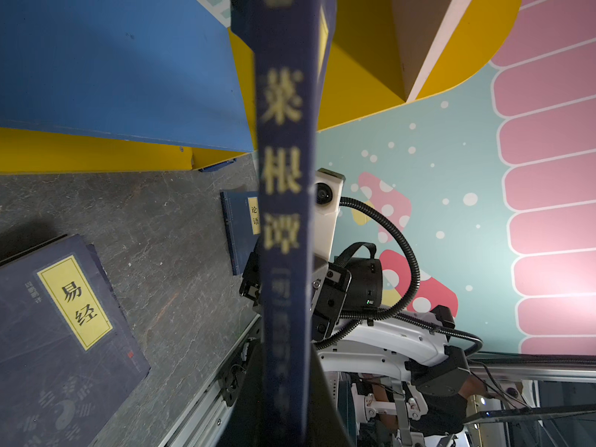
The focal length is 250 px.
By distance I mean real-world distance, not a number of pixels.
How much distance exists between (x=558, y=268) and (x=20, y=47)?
0.953 m

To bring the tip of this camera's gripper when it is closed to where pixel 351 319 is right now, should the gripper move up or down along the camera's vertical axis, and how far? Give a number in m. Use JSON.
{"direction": "down", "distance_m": 0.061}

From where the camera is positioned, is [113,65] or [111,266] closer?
[113,65]

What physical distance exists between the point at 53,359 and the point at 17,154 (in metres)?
0.194

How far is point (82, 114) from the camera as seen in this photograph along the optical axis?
17.8 centimetres

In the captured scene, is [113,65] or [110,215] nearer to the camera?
[113,65]

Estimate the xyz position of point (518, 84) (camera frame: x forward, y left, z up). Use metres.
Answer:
(0.584, -0.492, 0.293)

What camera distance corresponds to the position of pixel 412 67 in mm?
278

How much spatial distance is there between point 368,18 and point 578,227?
2.143 feet

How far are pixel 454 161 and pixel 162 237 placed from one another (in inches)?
26.88

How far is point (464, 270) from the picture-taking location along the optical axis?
0.691m

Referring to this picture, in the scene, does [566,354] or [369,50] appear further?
[566,354]

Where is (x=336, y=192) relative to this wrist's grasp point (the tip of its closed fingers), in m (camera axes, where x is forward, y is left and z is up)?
(0.137, -0.041, 0.075)

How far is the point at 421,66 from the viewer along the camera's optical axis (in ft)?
0.764

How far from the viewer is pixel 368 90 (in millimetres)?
372

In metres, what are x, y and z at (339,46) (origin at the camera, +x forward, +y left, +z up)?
(0.374, -0.062, 0.250)

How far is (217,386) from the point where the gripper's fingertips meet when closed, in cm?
46.6

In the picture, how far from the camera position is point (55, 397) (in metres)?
0.225

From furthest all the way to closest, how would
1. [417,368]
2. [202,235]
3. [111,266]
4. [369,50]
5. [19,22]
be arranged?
[202,235]
[417,368]
[369,50]
[111,266]
[19,22]

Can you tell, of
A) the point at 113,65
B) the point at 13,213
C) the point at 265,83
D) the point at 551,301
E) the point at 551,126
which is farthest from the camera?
the point at 551,301

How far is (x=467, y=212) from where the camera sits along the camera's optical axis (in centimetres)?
66.2

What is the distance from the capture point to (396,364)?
1.445ft

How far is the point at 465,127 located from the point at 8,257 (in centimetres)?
83.2

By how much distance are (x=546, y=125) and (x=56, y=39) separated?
2.759ft

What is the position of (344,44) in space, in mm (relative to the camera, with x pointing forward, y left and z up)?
(371, -68, 251)

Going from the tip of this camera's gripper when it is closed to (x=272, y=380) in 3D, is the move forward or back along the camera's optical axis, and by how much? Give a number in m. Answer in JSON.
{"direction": "back", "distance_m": 0.038}

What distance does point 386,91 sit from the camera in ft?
1.200
